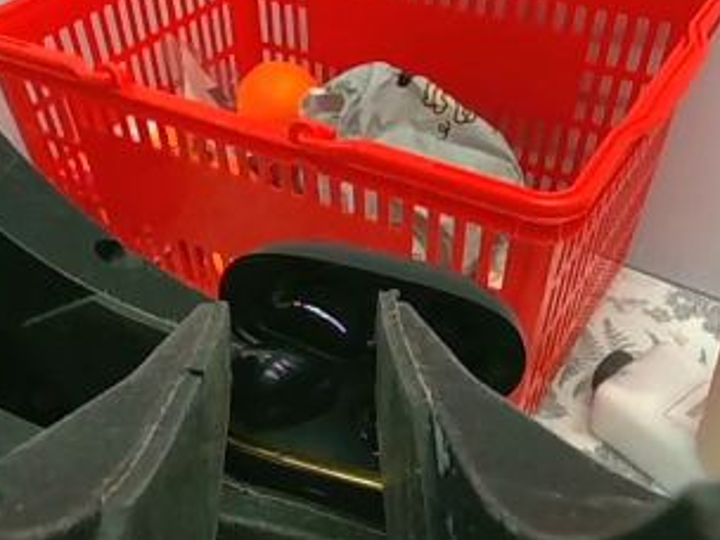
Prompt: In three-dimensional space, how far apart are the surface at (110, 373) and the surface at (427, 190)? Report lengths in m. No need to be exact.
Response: 0.31 m

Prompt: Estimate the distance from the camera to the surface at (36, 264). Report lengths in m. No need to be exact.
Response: 0.17 m

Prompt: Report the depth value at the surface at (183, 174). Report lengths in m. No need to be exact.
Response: 0.59 m

